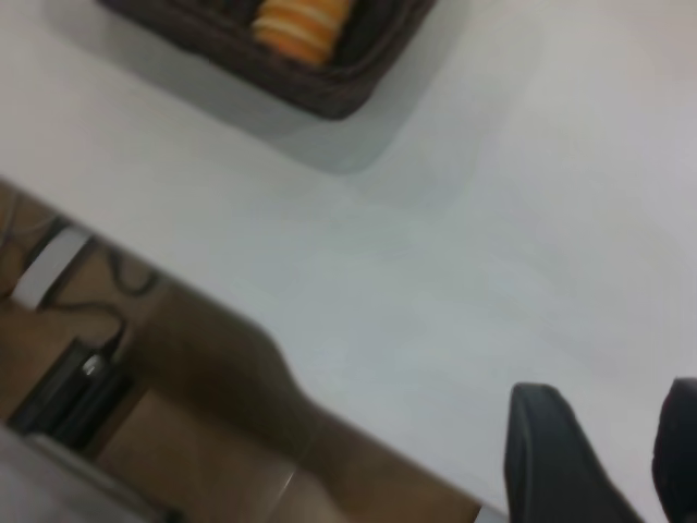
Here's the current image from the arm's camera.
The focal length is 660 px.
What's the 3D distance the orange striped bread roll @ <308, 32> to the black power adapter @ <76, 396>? Approximately 106.5 cm
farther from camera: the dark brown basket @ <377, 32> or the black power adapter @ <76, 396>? The black power adapter
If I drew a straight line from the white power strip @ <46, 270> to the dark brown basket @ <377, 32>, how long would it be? Approximately 115.2 cm
